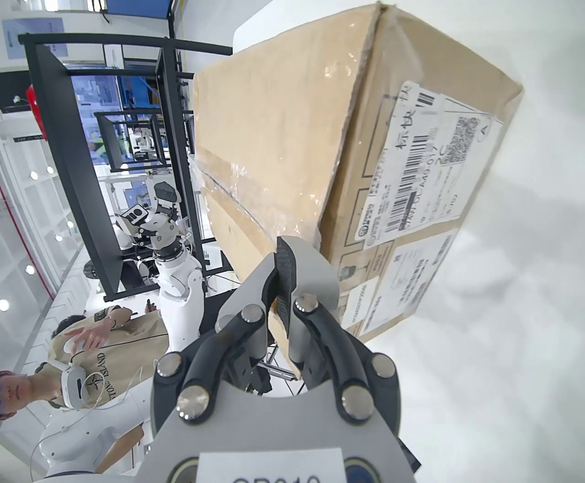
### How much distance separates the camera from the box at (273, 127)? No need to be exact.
12 centimeters

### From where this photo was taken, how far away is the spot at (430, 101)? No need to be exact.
10 centimeters

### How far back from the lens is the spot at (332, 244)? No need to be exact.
12 centimeters

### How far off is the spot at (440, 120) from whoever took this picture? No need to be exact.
11 centimeters

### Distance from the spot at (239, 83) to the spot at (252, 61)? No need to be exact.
2 centimeters

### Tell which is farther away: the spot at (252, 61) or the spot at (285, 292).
the spot at (252, 61)

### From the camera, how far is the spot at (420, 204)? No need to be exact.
14 centimeters

